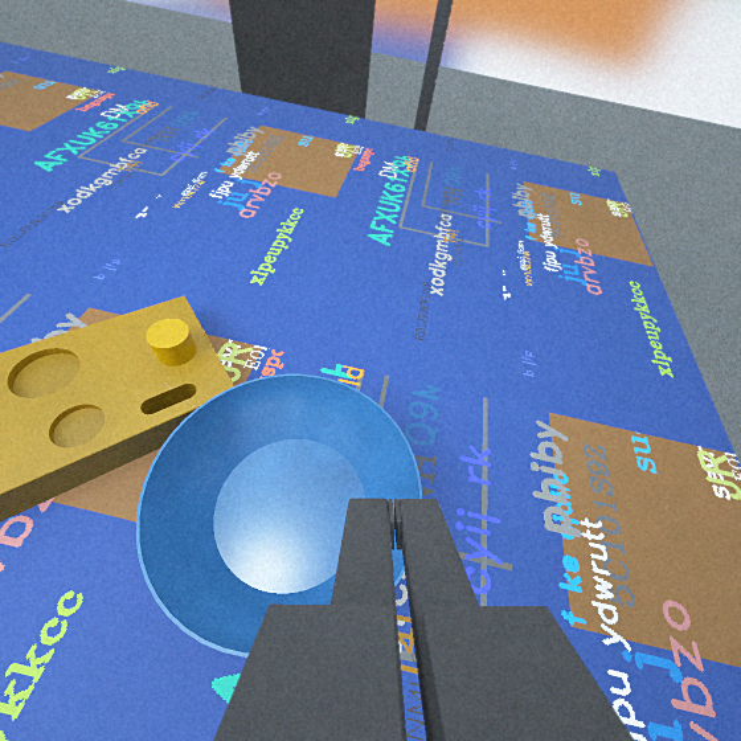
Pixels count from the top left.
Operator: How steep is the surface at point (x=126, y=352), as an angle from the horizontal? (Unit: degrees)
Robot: 0
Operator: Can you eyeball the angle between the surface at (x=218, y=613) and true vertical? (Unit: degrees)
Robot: 34
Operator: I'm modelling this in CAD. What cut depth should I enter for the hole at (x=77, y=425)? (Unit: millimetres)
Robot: 5
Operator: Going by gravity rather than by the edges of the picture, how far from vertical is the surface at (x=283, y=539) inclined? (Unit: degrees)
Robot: 90
